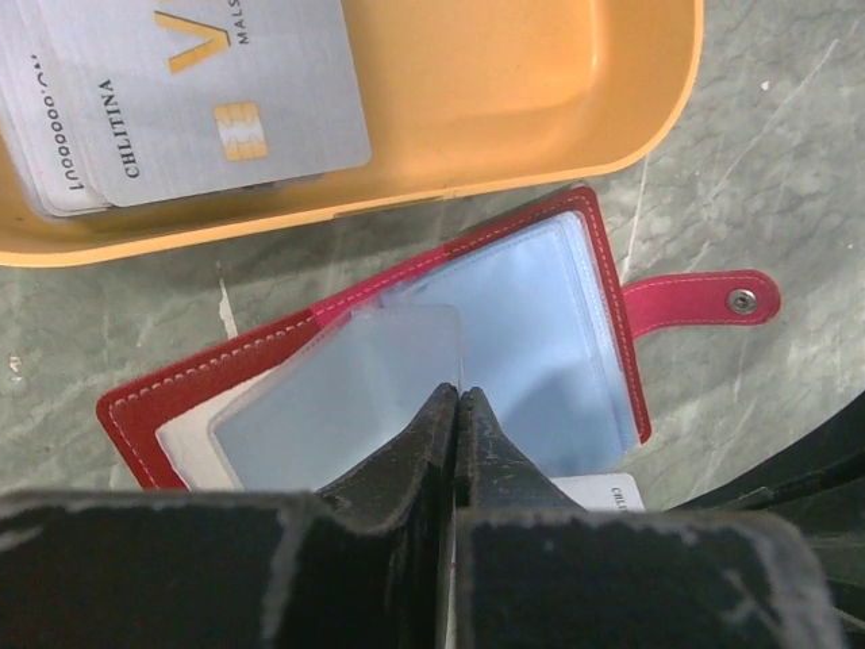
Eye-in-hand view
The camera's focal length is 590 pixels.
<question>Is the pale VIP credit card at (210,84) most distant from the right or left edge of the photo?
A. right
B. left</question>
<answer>A.</answer>
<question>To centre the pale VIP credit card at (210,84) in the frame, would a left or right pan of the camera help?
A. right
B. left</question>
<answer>B.</answer>
